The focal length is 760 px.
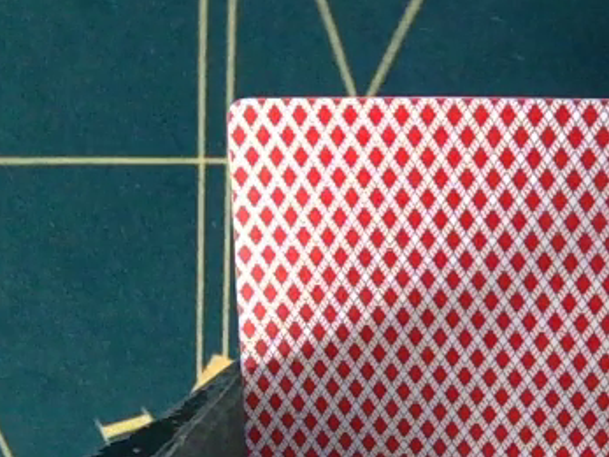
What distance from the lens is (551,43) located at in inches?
7.41

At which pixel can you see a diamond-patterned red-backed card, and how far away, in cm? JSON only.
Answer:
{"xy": [436, 317], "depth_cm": 11.5}

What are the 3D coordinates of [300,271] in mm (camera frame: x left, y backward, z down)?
(0, -121, 7)

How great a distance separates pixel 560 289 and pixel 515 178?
0.059ft

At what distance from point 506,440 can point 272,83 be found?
0.386 ft

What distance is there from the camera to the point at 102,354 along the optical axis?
22.3 cm

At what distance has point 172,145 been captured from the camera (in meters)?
0.208

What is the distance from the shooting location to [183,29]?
0.660 feet

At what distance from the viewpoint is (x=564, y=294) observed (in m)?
0.109

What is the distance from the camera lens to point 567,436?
11.2 centimetres

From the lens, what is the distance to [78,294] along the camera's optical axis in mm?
220

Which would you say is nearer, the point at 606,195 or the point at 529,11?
the point at 606,195

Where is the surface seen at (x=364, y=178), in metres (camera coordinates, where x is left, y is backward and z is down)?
(-0.009, -0.116, -0.007)

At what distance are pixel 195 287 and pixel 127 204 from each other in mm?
28

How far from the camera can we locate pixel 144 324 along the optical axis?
0.720 feet

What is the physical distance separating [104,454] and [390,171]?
55mm

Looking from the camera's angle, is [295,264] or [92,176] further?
[92,176]

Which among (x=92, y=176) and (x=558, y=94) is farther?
(x=92, y=176)
